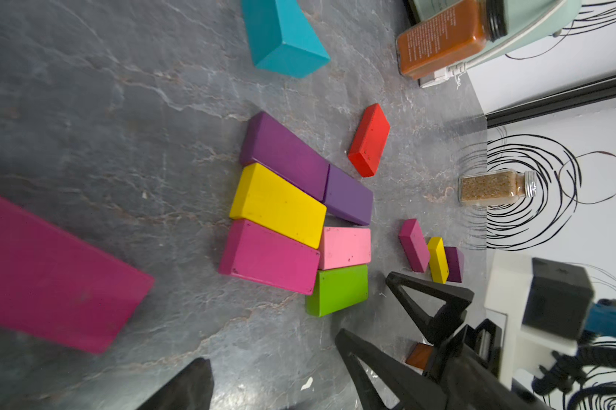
Side offset from my fingertips to the loose magenta brick located at x=51, y=271? Estimate: 9 centimeters left.
Let me know the depth of the loose magenta brick located at x=51, y=271. It's about 8 centimeters away.
